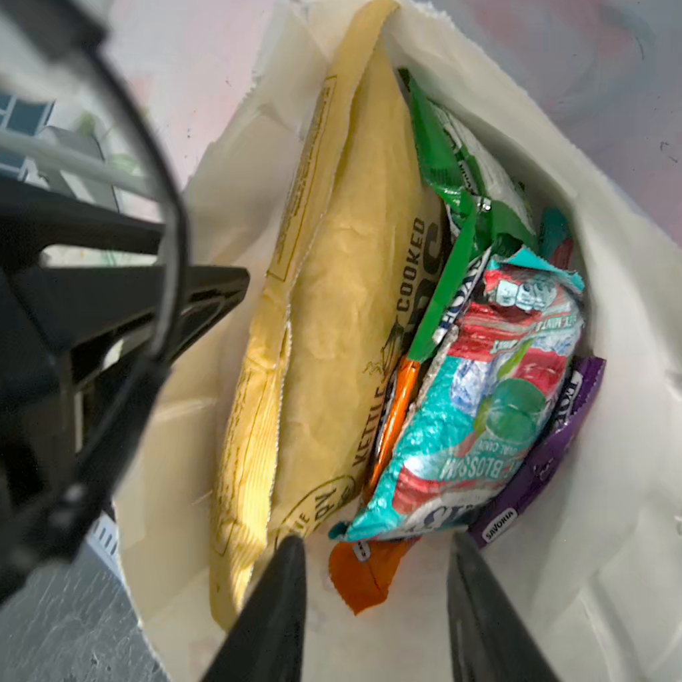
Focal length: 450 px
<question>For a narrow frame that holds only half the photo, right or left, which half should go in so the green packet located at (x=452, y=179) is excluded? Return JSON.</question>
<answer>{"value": "left"}</answer>
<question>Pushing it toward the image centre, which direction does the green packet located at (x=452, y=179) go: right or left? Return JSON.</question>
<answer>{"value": "left"}</answer>
